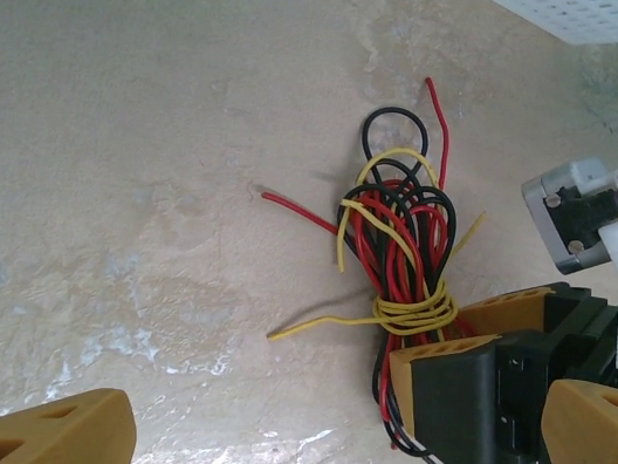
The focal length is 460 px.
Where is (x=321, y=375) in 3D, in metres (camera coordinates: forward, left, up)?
(0.239, -0.007, -0.075)

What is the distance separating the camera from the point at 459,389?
6.85 inches

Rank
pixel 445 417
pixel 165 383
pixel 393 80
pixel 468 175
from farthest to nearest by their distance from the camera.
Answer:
pixel 468 175 → pixel 393 80 → pixel 165 383 → pixel 445 417

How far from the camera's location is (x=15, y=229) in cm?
18.0

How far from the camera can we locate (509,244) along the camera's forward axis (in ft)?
0.996

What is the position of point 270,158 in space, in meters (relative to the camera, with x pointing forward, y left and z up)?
(0.227, 0.019, 0.036)

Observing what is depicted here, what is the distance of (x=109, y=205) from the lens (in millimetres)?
194

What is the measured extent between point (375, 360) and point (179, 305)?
11.3 centimetres

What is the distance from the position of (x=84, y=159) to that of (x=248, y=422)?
5.52 inches

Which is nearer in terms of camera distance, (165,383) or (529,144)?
(165,383)

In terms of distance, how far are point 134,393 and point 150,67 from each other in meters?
0.141

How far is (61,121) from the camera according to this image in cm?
18.7

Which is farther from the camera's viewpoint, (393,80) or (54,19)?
(393,80)

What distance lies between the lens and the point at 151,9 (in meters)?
0.202

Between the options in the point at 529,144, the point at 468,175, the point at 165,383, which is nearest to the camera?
the point at 165,383

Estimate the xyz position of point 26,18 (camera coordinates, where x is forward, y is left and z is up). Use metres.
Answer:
(0.182, 0.110, 0.083)

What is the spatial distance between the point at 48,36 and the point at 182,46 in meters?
0.052

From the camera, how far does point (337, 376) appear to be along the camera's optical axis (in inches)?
9.58

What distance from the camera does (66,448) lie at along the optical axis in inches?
2.93

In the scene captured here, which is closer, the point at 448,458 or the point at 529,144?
the point at 448,458

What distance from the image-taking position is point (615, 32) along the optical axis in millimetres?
280

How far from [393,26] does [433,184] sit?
9.3 centimetres

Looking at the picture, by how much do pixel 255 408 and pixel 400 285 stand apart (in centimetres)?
9.5
